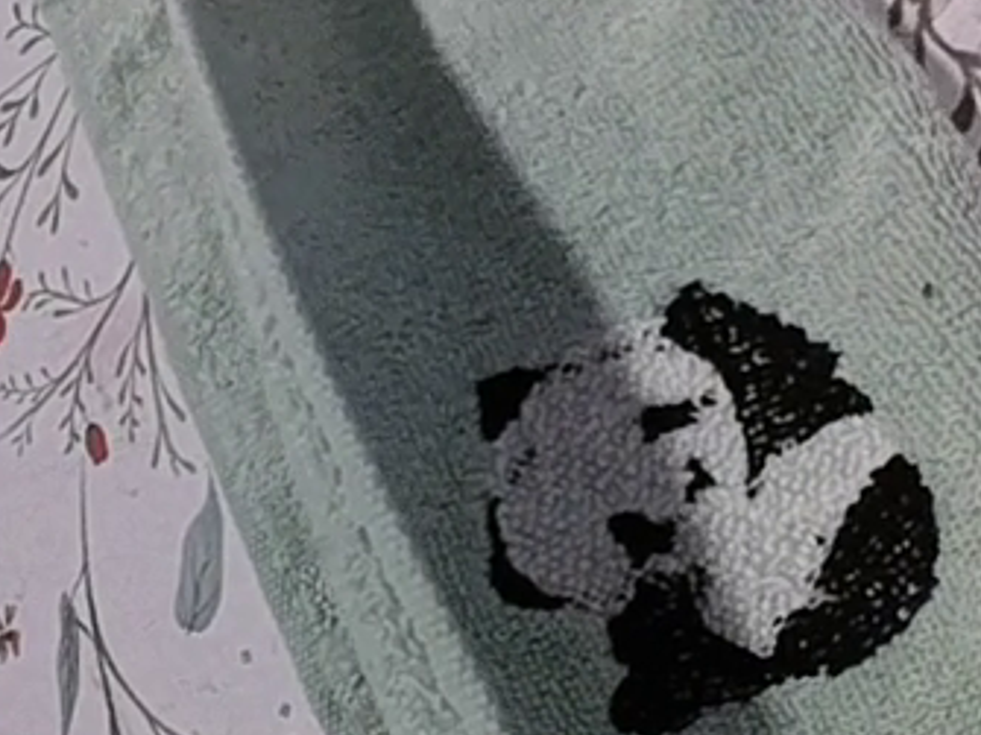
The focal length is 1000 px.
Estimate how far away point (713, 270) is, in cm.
13.3
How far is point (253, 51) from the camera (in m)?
0.152
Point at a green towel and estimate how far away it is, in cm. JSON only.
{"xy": [739, 581], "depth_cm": 12.7}
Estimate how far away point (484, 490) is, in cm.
13.7
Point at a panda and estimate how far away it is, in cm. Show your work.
Position in the image: (707, 493)
Edge pixels: (505, 599), (880, 425)
Apparent size = sqrt((880 - 505)^2 + (599 - 425)^2) = 413 px
Physical size: about 5.4 cm
Depth = focal length * physical size / apparent size = 1000 * 5.4 / 413 = 13.1 cm
